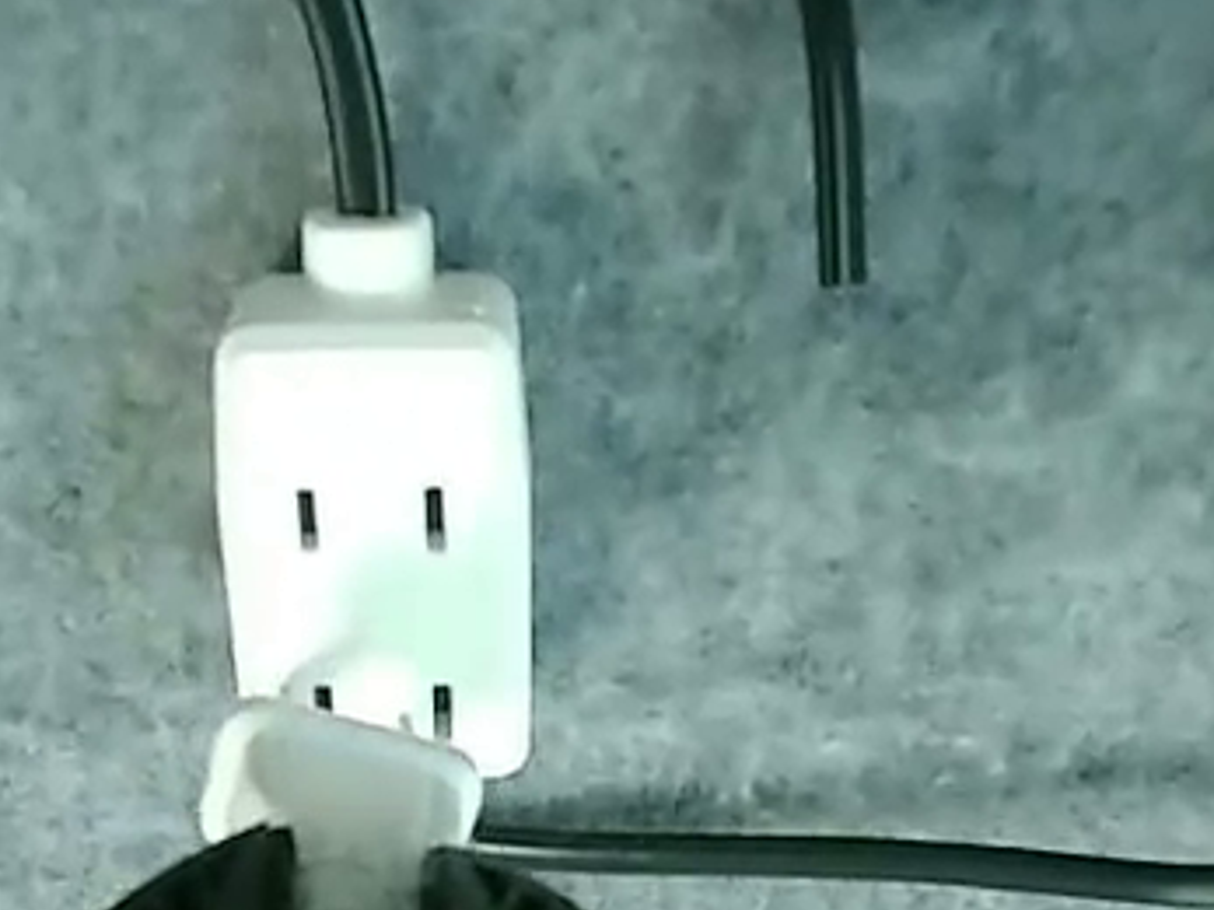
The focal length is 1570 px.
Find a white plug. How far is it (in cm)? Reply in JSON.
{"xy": [369, 369], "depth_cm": 14.1}
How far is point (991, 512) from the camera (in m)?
0.162
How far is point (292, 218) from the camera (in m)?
0.154
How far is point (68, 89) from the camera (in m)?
0.150
